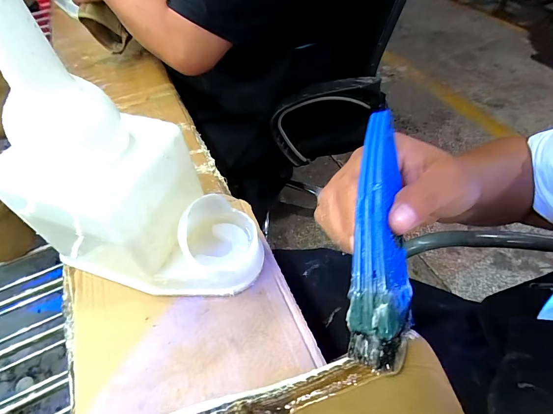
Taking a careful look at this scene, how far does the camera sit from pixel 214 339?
33.2cm

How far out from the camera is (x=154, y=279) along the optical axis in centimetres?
33.4

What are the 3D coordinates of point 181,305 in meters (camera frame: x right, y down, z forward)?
(-0.111, 0.116, 0.355)

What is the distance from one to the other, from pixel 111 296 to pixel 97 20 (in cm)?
55.0

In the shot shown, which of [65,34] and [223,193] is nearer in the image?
[223,193]

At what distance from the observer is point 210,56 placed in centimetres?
52.1

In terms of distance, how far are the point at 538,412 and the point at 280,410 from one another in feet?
0.620

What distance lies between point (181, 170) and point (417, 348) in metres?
0.274

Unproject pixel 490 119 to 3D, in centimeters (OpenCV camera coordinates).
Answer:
(125.0, -51.1, 177.0)

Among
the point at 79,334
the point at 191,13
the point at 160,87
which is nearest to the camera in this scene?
the point at 79,334

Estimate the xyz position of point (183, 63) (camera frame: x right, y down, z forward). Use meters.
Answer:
(-0.160, -0.248, 0.523)

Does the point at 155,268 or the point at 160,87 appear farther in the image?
the point at 160,87

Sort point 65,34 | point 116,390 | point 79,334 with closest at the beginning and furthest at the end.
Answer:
point 116,390 < point 79,334 < point 65,34

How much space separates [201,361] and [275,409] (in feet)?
0.626

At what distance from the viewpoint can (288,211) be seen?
51.86 inches

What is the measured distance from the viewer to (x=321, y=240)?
1230mm

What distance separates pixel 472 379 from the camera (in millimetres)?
330

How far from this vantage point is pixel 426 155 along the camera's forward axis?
0.637ft

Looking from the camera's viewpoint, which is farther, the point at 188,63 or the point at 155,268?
the point at 188,63

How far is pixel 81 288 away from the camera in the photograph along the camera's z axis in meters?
0.375

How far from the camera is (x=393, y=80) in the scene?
208.5 cm

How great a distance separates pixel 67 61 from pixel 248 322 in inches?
30.63

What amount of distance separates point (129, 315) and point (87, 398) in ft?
0.274
